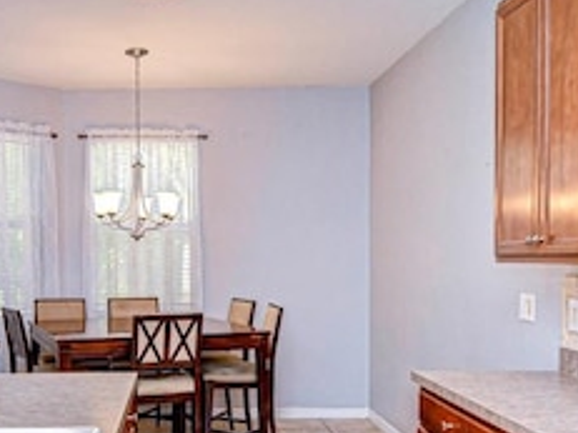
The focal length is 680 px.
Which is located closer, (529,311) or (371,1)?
(529,311)

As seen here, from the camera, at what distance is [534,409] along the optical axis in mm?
2133

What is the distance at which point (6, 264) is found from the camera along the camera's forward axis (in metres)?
4.67

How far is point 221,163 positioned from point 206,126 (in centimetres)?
32

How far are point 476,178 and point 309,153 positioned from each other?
2098 millimetres

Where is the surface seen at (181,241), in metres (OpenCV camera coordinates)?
(-0.87, 0.20, 5.22)

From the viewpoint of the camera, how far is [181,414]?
408cm

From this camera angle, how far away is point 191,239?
5230 millimetres

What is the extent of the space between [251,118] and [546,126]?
10.8 feet

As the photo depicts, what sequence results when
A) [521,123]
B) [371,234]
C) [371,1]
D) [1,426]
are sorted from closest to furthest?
1. [1,426]
2. [521,123]
3. [371,1]
4. [371,234]

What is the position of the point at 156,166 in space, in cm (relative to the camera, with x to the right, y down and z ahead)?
(-107, -39, 521)

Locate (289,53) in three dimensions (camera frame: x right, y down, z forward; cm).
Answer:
(-4, -103, 444)

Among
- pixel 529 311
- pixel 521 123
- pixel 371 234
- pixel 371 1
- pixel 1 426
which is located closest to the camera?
pixel 1 426

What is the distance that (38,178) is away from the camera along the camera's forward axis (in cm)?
488

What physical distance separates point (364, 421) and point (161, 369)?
2050 mm

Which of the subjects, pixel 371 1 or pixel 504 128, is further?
pixel 371 1

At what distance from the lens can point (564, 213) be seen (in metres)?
2.25

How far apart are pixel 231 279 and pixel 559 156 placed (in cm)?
338

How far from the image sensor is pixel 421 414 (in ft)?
8.94

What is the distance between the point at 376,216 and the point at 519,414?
10.8ft

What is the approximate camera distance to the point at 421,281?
4.32 m

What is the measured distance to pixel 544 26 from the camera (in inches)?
93.8
